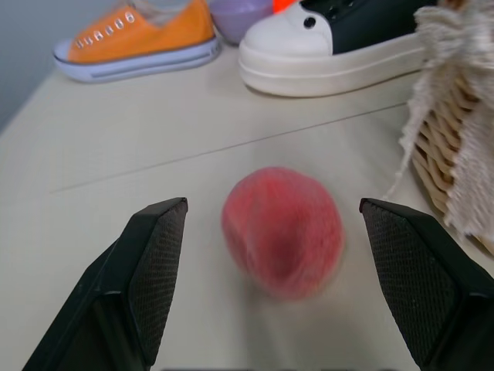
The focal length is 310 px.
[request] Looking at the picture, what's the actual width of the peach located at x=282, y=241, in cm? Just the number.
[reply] 6.3
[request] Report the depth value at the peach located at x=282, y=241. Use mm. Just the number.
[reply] 135
